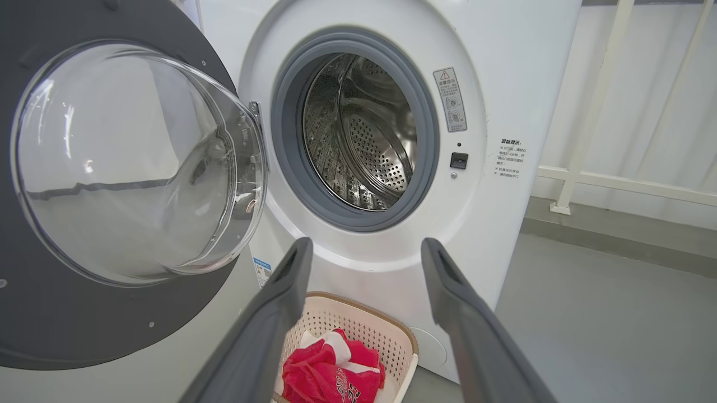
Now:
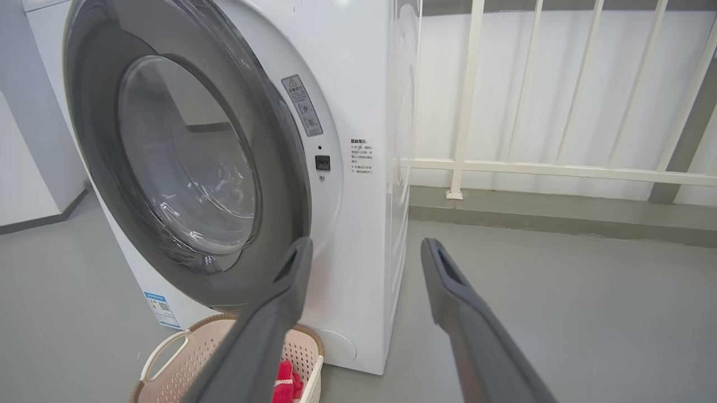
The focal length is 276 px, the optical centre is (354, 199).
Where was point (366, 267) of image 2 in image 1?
[484, 275]
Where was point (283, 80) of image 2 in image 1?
[435, 72]
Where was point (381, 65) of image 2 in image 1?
[559, 62]
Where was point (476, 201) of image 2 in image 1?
[584, 219]
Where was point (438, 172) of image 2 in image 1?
[545, 181]
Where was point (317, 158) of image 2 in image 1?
[454, 155]
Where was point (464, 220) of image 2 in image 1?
[568, 238]
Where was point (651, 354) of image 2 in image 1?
out of view
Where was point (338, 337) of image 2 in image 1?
[432, 337]
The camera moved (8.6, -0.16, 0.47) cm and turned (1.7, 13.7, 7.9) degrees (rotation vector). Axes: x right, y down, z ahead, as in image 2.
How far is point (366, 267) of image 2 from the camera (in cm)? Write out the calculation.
In image 1: (484, 275)
Lens distortion: small
Corrected for the turn = (484, 275) rotated by (-1.7, -13.7, -7.9) degrees = (420, 264)
Disparity in x = 420 - 366 = 54 px
Pixels from centre = 420 - 354 = 66 px
Depth = (focal length * move right - pixels from centre * move ahead) / disparity = (276 * 8.6 - 66 * 0.47) / 54 = (2373.6 - 31.02) / 54 = 2342.58 / 54 = 43.4 cm
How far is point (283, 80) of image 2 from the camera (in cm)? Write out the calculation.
In image 1: (435, 72)
Lens distortion: small
Corrected for the turn = (435, 72) rotated by (-1.7, -13.7, -7.9) degrees = (350, 81)
Disparity in x = 350 - 283 = 67 px
Pixels from centre = 350 - 354 = -4 px
Depth = (focal length * move right - pixels from centre * move ahead) / disparity = (276 * 8.6 - (-4) * 0.47) / 67 = (2373.6 - (-1.88)) / 67 = 2375.48 / 67 = 35.5 cm
